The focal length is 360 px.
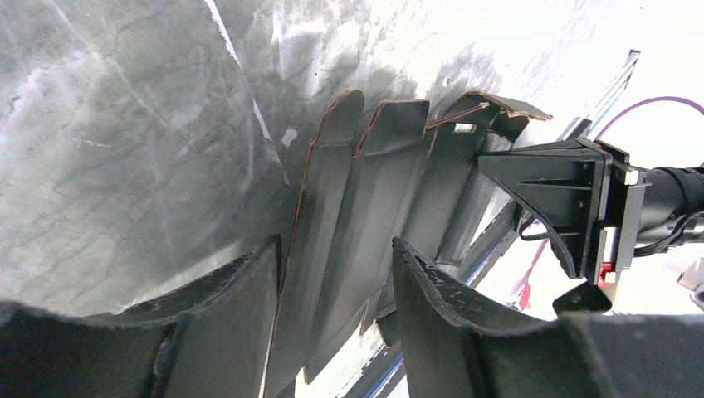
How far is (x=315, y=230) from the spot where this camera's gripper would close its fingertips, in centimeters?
1.8

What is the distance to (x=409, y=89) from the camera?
18.9 cm

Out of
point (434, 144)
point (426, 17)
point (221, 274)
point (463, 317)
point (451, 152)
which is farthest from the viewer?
point (451, 152)

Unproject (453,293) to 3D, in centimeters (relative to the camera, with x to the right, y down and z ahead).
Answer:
(2.5, 2.3, 8.8)

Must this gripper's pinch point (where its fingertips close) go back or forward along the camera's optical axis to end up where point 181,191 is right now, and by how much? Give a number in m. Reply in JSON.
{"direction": "back", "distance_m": 0.026}

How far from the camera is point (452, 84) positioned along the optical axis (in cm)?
21.8

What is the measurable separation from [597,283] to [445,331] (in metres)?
0.260

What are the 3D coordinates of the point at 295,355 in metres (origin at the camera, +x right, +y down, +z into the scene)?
(-0.030, 0.084, 0.195)

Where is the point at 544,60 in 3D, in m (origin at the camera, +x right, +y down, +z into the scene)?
(0.167, -0.121, 0.307)

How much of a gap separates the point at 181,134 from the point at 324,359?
0.562 feet

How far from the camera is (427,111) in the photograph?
0.660 feet

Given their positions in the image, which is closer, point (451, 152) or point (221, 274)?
point (221, 274)

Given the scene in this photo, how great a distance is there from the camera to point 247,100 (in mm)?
126

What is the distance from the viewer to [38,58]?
0.083m

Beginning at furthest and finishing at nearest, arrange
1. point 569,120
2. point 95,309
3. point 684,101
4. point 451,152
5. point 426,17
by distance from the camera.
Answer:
point 684,101
point 569,120
point 451,152
point 426,17
point 95,309

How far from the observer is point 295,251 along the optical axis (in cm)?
16.2

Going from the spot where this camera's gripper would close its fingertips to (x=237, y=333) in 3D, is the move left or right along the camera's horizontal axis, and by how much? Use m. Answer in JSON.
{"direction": "left", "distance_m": 0.024}

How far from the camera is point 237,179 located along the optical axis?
0.138 meters

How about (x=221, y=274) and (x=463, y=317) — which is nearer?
(x=463, y=317)

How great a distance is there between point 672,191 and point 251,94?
0.955ft

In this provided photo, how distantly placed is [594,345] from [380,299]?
0.247 meters

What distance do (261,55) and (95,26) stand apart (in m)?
0.048

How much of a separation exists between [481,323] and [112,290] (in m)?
0.119

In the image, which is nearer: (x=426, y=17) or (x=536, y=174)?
(x=426, y=17)

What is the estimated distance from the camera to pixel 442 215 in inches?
11.09

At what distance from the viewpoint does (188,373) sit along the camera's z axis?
0.214ft

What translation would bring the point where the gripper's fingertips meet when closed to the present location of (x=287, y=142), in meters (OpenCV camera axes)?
(-0.020, -0.042, -0.002)
